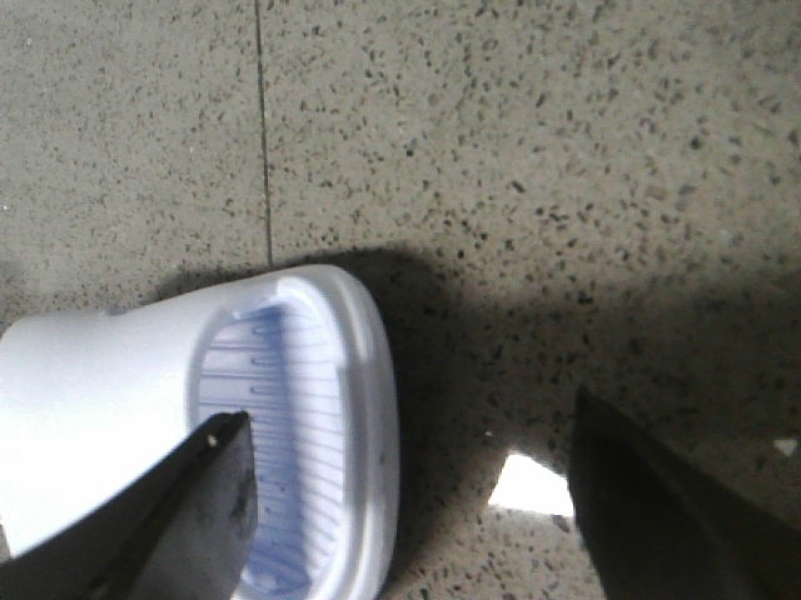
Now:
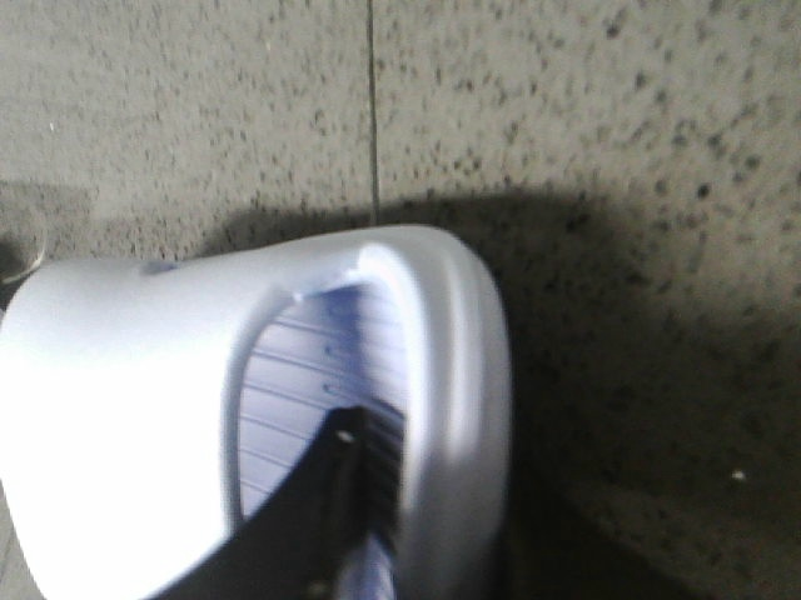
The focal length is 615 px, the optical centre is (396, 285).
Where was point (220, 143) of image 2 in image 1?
[154, 222]
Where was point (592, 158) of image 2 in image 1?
[402, 233]
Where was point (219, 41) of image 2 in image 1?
[153, 145]
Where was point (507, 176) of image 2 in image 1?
[354, 246]
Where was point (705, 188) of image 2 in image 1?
[461, 252]
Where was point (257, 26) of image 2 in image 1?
[182, 134]
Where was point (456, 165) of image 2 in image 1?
[323, 238]
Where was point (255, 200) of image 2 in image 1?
[182, 267]
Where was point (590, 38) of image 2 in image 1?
[397, 156]
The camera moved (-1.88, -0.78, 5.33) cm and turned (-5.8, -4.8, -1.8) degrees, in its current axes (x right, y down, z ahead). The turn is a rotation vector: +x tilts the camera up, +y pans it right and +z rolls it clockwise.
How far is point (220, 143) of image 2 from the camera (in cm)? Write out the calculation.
Match in image 1: (154, 222)
Lens distortion: small
Corrected for the turn = (154, 222) rotated by (5.8, 4.8, 1.8) degrees = (211, 154)
Disparity in y = 154 - 143 = 11 px
Pixels from centre = 154 - 285 = -131 px
Depth = (focal length · move down - pixels from centre · move ahead) / disparity = (615 · (-0.78) - (-131) · 5.33) / 11 = (-479.7 - (-698.23)) / 11 = 218.53 / 11 = 19.9 cm
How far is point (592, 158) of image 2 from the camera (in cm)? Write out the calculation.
Match in image 1: (402, 233)
Lens distortion: small
Corrected for the turn = (402, 233) rotated by (5.8, 4.8, 1.8) degrees = (457, 170)
Disparity in x = 457 - 592 = -135 px
Pixels from centre = 457 - 396 = 61 px
Depth = (focal length · move right - pixels from centre · move ahead) / disparity = (615 · (-1.88) - 61 · 5.33) / (-135) = (-1156.2 - 325.13) / (-135) = -1481.33 / (-135) = 11.0 cm
